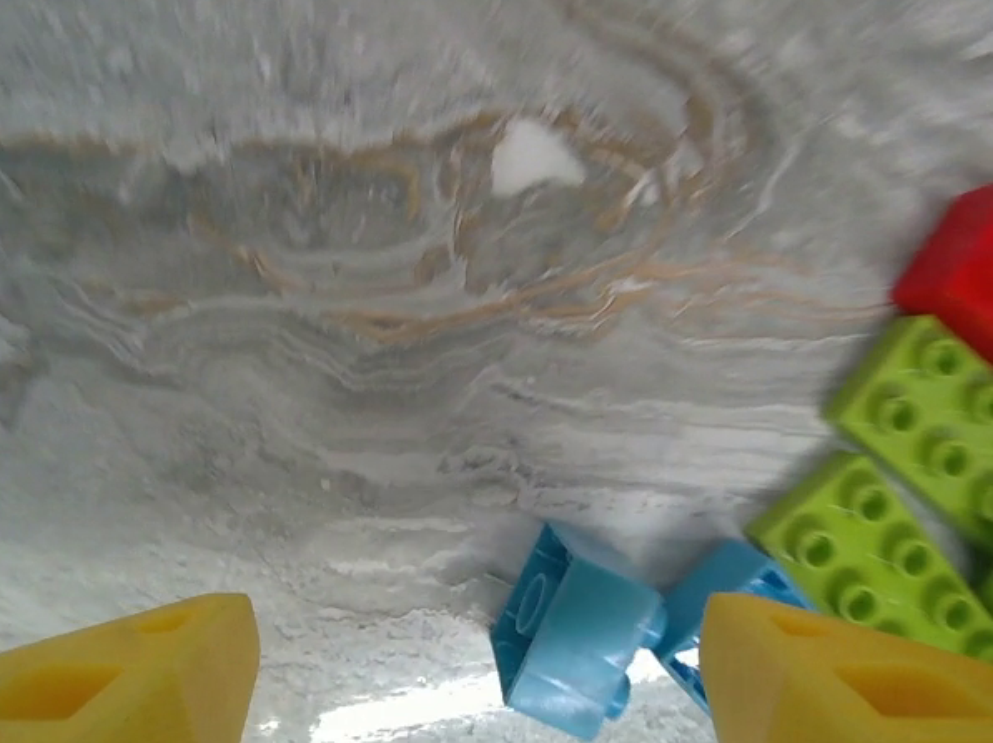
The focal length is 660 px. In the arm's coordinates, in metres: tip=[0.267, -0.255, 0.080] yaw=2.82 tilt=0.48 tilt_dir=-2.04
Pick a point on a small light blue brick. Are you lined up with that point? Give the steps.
Small light blue brick: pixel (578, 635)
Spot straight below the gripper: (459, 542)
Error right in the image ≈ 0.022 m
Error up in the image ≈ -0.012 m
Image right, in the arm's axes = (cos(yaw), sin(yaw)) = (cos(2.82), sin(2.82)) = (-0.949, 0.316)
Image up, in the arm's axes = (-sin(yaw), cos(yaw)) = (-0.316, -0.949)
Move = error right × image right + error up × image up = 0.022 × (-0.949, 0.316) + (-0.012) × (-0.316, -0.949) = (-0.017, 0.018) m
New position = tip + move = (0.267, -0.255) + (-0.017, 0.018) = (0.250, -0.237) m
Distance to move = √((-0.017)² + 0.018²) = 0.025 m
Lined up (within 0.02 m)? 0.025 ≥ 0.02, so no
